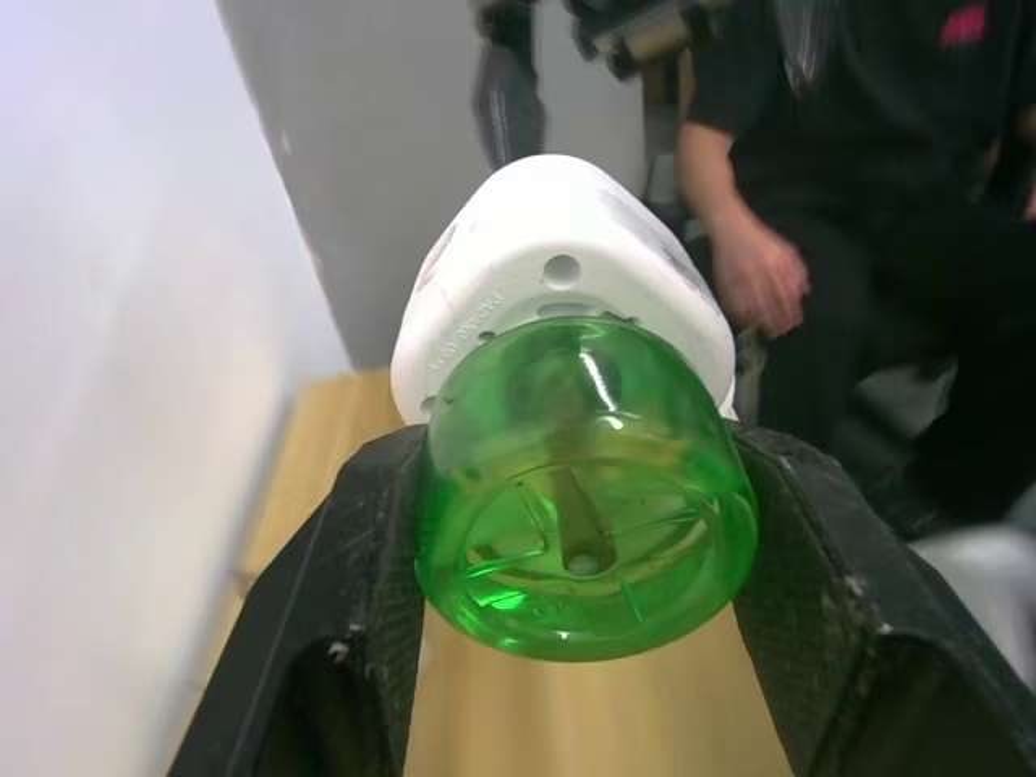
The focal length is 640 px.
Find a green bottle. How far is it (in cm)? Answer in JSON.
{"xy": [588, 517], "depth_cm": 7.6}
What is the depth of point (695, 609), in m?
0.080
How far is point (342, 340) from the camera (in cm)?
78.3
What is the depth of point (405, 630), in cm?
7.1
